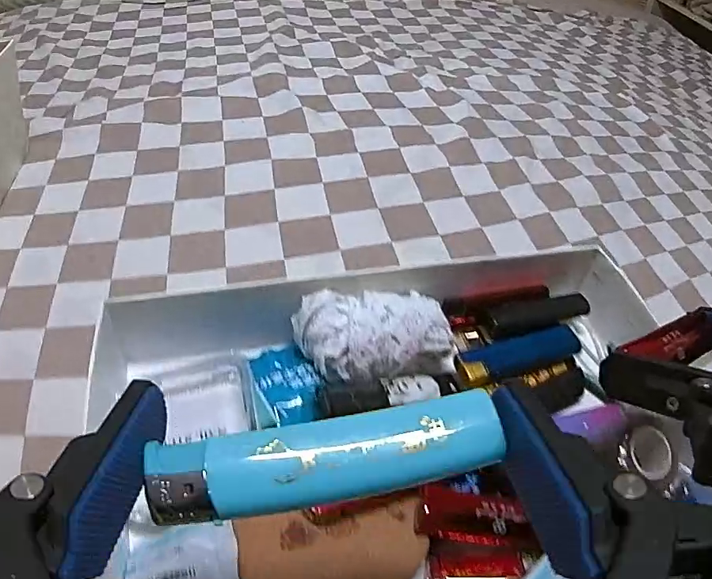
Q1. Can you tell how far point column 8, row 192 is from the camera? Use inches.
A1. 13.3 in.

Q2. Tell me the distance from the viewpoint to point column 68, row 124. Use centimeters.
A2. 40.2 cm.

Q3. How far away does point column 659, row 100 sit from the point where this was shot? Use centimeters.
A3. 66.9 cm.

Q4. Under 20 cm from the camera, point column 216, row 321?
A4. Nope.

